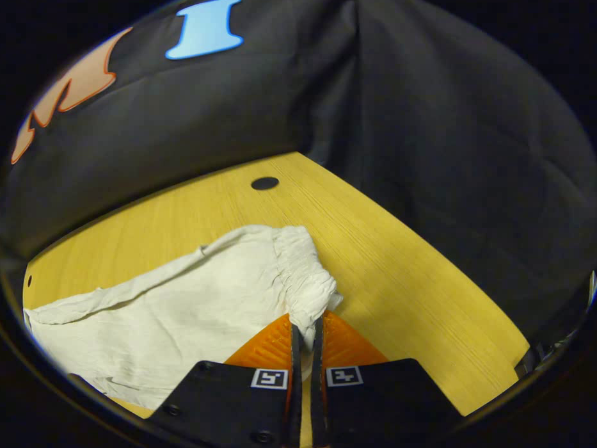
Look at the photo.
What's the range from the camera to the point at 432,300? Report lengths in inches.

7.0 inches.

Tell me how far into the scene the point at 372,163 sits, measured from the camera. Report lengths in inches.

24.6 inches.

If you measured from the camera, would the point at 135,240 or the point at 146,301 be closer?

The point at 146,301.

